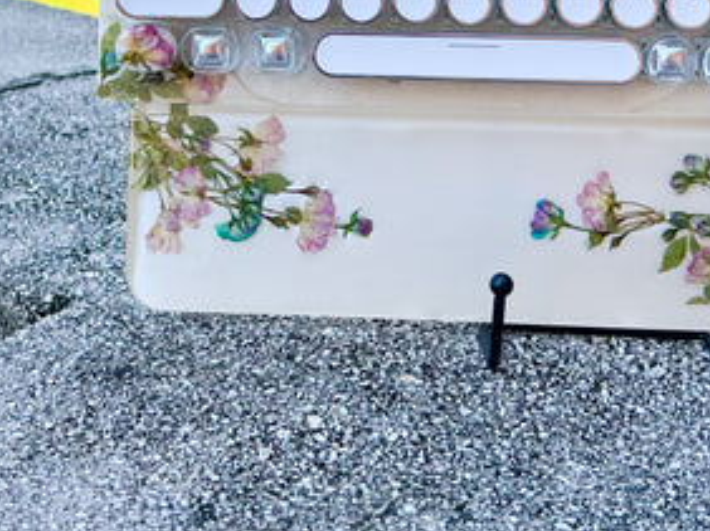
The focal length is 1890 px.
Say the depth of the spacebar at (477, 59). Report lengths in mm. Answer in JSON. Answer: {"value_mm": 703}
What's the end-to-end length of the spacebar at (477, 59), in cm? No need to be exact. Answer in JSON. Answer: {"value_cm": 12}
